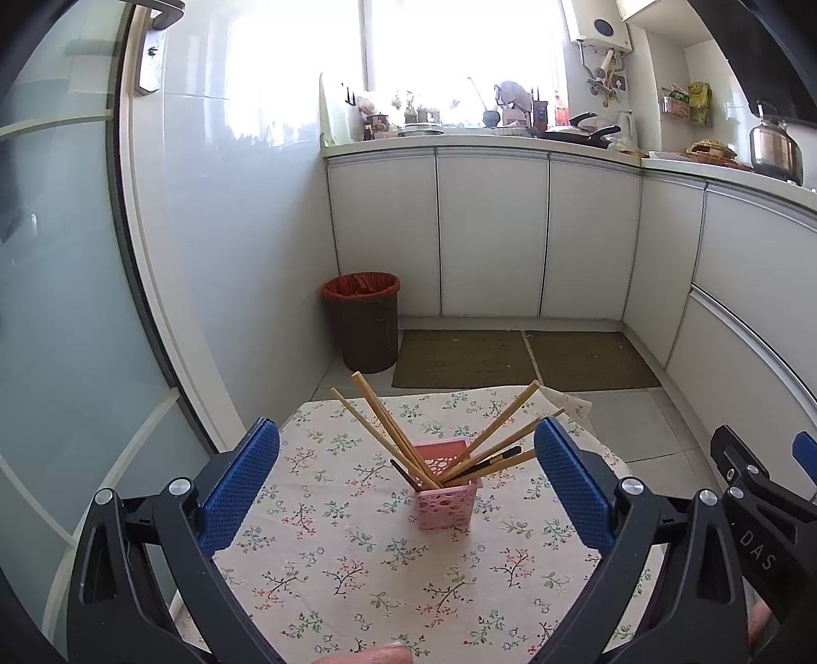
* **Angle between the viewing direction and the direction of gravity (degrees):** 61 deg
